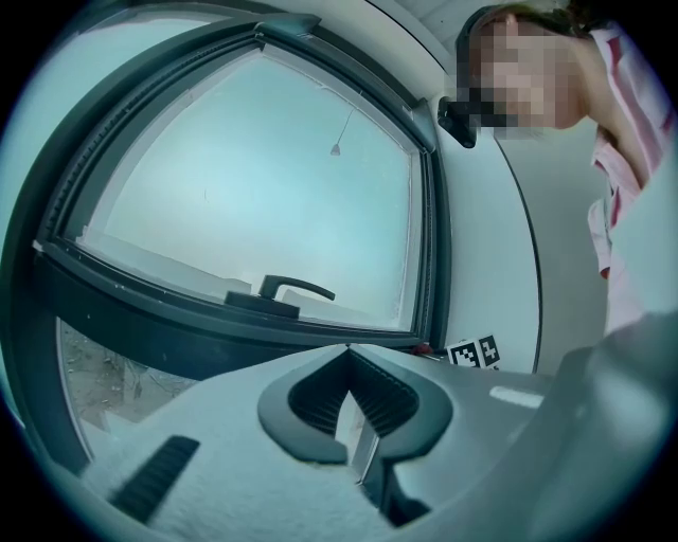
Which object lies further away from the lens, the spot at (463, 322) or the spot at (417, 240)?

spot at (417, 240)

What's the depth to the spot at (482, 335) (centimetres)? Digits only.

34.5

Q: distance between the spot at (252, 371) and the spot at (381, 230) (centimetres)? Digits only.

44.6

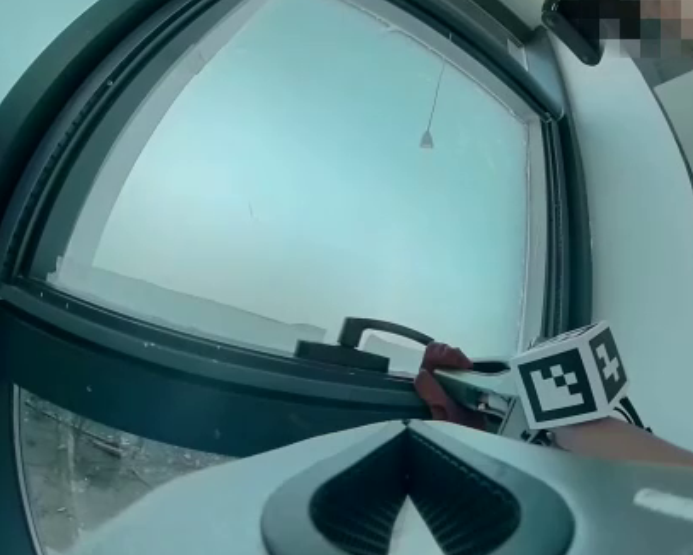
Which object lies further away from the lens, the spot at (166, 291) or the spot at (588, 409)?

spot at (166, 291)

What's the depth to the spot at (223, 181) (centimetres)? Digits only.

32.6

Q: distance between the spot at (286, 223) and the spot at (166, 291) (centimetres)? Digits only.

16.9

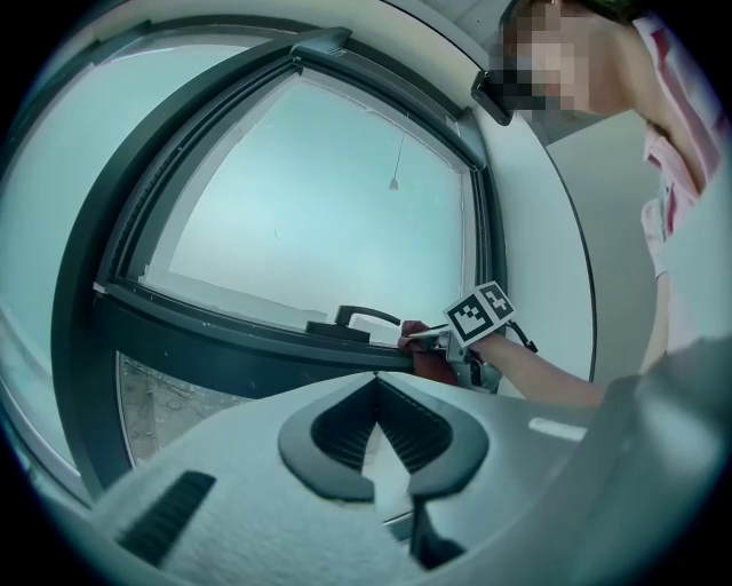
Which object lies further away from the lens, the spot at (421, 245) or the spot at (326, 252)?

spot at (421, 245)

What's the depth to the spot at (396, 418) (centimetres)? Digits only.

8.5

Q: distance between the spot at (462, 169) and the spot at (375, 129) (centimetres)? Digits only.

40.5

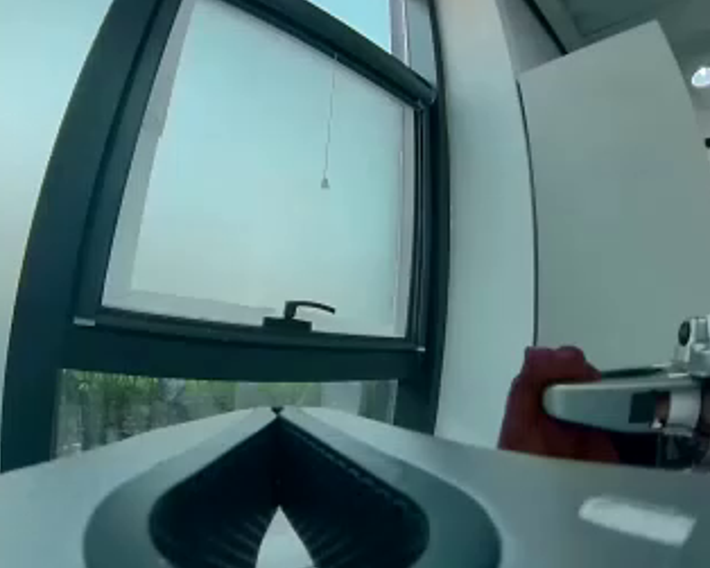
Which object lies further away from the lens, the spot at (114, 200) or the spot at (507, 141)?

spot at (507, 141)

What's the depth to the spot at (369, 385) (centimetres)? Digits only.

102.0

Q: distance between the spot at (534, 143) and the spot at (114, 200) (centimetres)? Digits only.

100.7

